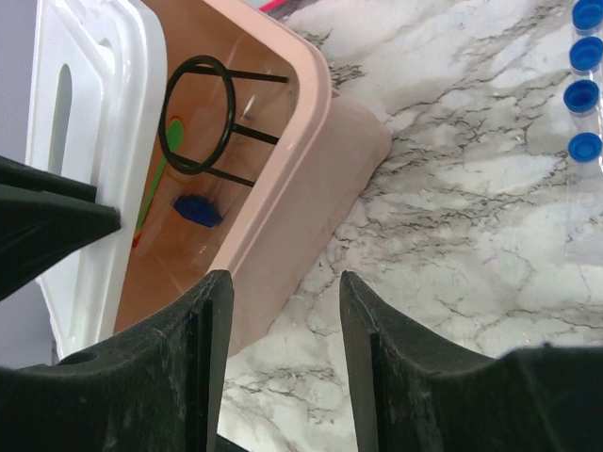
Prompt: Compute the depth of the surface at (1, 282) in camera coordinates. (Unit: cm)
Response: Roughly 19.5cm

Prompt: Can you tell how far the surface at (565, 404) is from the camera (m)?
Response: Roughly 0.031m

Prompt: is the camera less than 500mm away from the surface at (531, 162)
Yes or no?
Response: Yes

